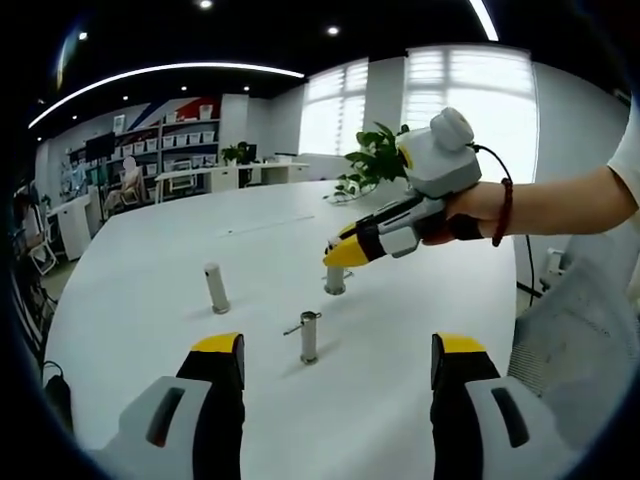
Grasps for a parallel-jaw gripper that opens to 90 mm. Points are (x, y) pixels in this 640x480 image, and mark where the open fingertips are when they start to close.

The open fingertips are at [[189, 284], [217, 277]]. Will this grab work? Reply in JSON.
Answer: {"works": false, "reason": "slips"}

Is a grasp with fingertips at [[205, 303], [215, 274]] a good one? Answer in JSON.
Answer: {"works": true}

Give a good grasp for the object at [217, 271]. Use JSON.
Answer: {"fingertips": [[201, 291], [231, 284]]}

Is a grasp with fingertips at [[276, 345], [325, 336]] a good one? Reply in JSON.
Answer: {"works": true}

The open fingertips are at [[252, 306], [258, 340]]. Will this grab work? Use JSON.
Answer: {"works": false, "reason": "misses"}

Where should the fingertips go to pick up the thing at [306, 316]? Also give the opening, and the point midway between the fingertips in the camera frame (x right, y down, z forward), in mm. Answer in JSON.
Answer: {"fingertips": [[296, 332], [321, 345]], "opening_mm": 27, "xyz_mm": [-24, 87, 179]}

